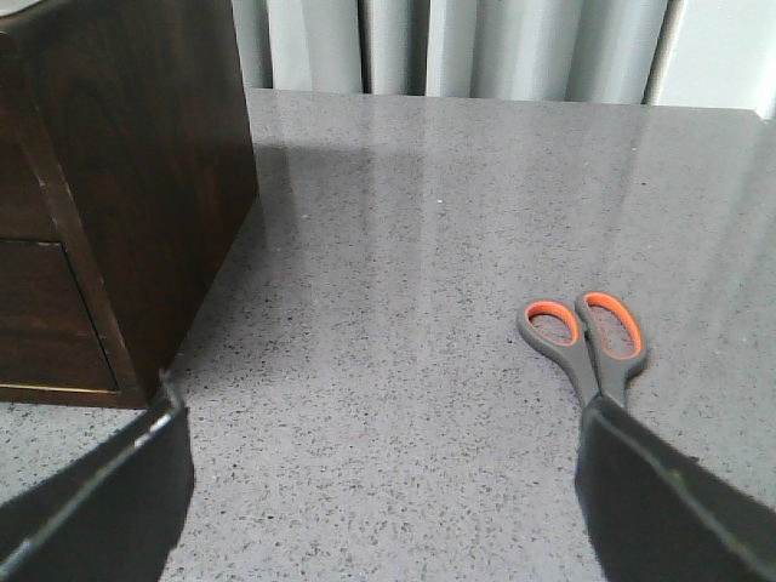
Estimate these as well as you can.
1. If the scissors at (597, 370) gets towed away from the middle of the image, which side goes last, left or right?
Left
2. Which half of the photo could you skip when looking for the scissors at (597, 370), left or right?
Left
